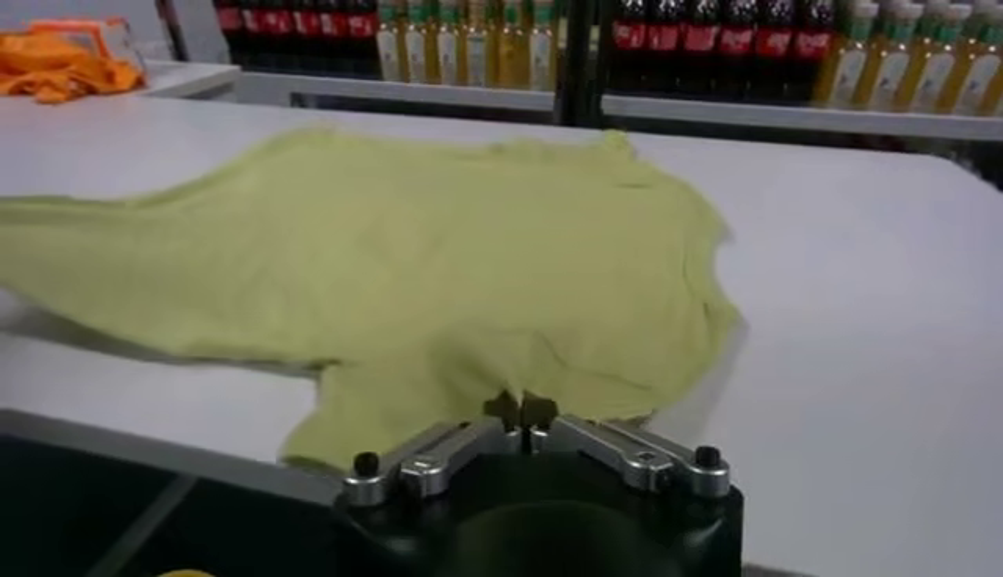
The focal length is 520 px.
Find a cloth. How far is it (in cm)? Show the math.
Pixel: (438, 251)
Endpoints: (113, 336), (726, 229)
Apparent span = sqrt((726 - 113)^2 + (336 - 229)^2) = 622 px
Real span ≈ 46.8 cm
Depth = focal length * real span / apparent span = 520 * 46.8 / 622 = 39.1 cm
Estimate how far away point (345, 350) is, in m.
0.31
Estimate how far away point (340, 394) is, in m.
0.28
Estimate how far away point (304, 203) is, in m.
0.47
